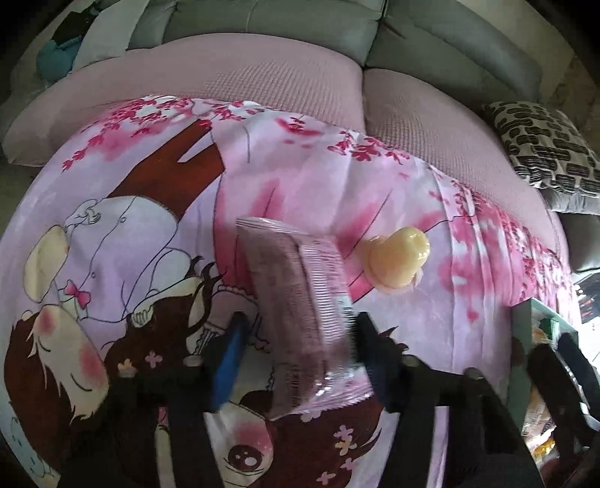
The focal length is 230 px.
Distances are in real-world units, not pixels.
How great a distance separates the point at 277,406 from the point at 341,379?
36mm

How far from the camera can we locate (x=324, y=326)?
98 mm

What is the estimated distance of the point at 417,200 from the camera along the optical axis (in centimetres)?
19.2

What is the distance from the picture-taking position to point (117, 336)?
0.323 ft

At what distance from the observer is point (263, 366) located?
113 mm

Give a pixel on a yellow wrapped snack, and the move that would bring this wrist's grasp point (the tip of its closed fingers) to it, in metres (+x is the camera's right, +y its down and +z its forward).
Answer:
[397,258], offset (0.061, -0.035, 0.004)

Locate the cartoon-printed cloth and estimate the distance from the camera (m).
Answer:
(131, 225), 0.122 m

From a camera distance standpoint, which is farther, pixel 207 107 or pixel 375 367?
pixel 207 107

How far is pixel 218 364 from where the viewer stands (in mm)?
74

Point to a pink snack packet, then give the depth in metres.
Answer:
(300, 307), 0.100 metres

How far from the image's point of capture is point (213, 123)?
0.607 feet

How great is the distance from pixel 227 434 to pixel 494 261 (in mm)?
279

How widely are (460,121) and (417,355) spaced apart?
1.704ft

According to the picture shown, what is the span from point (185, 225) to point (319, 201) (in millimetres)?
94

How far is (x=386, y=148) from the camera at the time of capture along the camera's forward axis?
22.3 centimetres

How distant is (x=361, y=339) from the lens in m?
0.097

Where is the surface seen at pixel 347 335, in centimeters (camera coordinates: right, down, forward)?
(2.2, 3.5, 10.1)

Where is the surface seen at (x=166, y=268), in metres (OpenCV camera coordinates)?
(-0.078, 0.006, 0.120)

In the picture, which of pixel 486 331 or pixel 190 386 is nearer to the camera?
pixel 190 386

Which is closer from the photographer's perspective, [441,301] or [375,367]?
[375,367]
